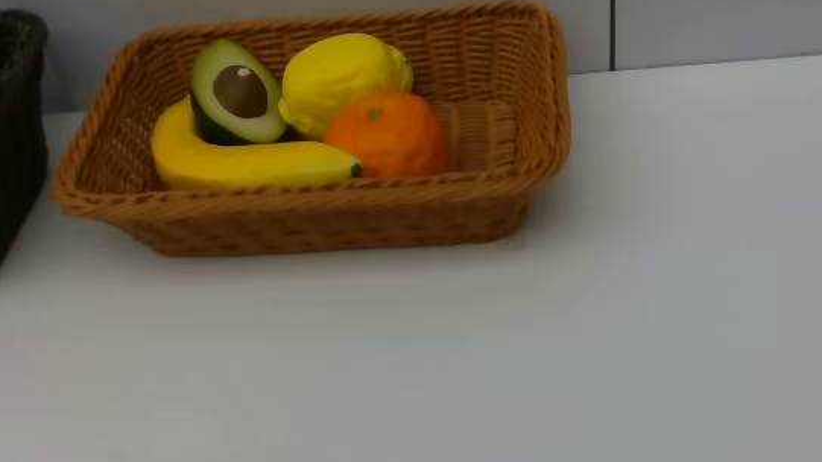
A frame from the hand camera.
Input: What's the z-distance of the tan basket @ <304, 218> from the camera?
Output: 52.7 centimeters.
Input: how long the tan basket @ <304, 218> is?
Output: 30.0 centimeters.
